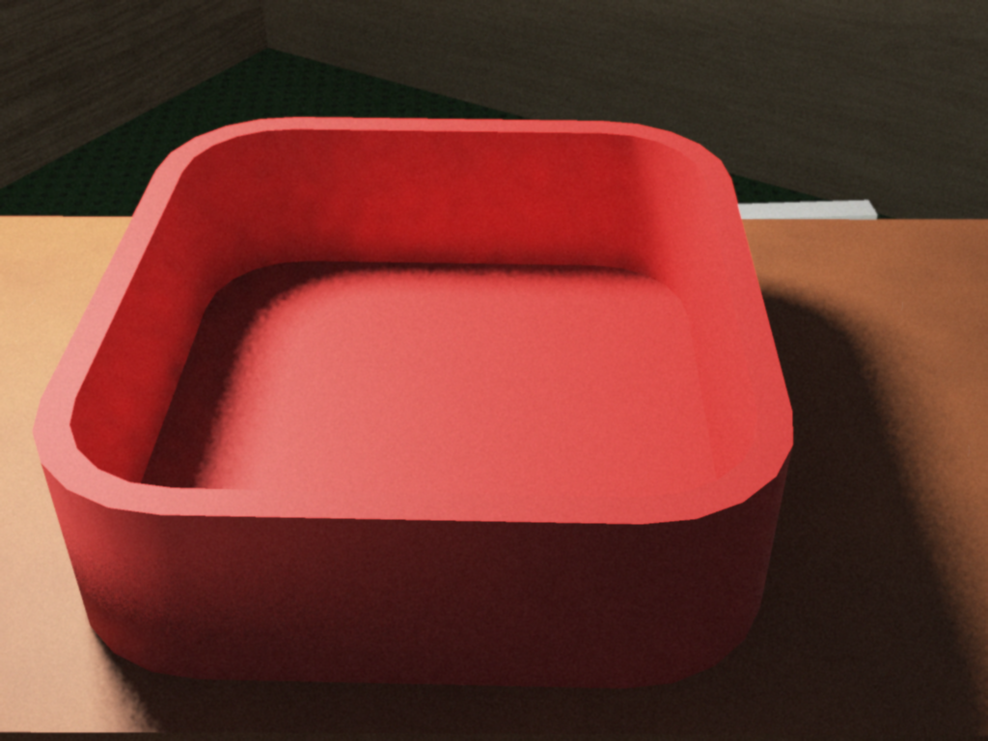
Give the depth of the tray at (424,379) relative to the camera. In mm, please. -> ~328 mm.
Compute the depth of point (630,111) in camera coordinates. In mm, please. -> ~3474 mm.
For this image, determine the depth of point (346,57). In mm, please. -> ~3931 mm.
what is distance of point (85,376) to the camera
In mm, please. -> ~257 mm.
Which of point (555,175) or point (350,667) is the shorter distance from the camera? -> Point (350,667).
